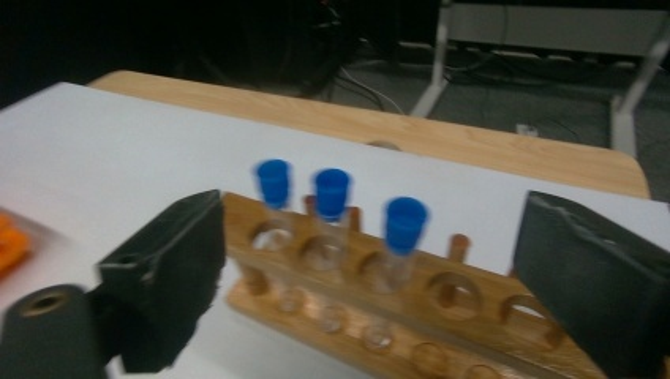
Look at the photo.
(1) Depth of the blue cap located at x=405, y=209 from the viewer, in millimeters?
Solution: 127 mm
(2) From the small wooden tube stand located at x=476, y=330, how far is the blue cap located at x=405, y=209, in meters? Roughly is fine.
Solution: 0.06 m
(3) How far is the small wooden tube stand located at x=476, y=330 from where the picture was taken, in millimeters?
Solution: 133 mm
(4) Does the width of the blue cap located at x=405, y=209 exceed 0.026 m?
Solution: no
